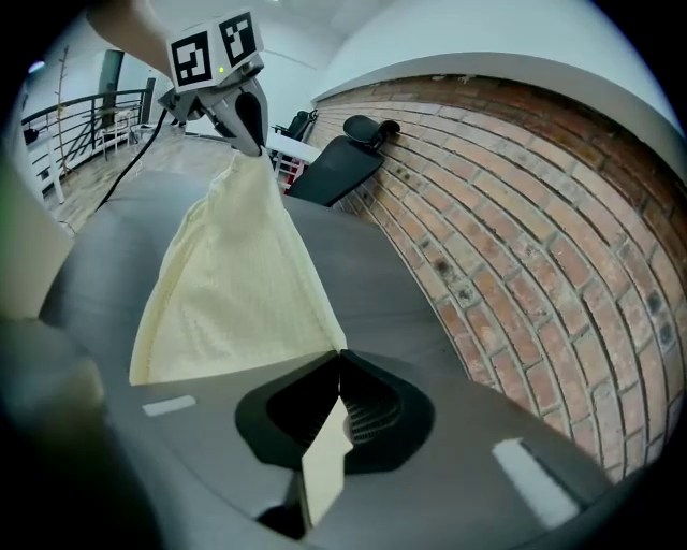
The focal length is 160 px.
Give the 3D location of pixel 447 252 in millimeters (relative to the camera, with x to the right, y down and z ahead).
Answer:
(284, -49, 389)

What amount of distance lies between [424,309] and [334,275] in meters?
0.251

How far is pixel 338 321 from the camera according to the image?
24.4cm

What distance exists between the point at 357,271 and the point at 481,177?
41.1 centimetres

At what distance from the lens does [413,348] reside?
0.905ft

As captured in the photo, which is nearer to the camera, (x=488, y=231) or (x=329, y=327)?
(x=329, y=327)

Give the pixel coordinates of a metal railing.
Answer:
(64, 129)

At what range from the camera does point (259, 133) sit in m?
0.181

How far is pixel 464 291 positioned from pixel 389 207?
15.85 inches

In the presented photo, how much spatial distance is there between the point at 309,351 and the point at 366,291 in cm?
17.6

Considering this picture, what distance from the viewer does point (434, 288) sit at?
411mm

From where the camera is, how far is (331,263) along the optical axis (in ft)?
1.074

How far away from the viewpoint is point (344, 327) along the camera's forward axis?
241 millimetres

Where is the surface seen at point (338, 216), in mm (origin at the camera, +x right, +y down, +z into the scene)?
(-10, -174, 499)

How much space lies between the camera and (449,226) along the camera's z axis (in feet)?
1.276

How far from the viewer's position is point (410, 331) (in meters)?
0.303

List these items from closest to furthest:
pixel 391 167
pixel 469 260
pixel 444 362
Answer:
1. pixel 444 362
2. pixel 469 260
3. pixel 391 167

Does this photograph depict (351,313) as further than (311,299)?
Yes
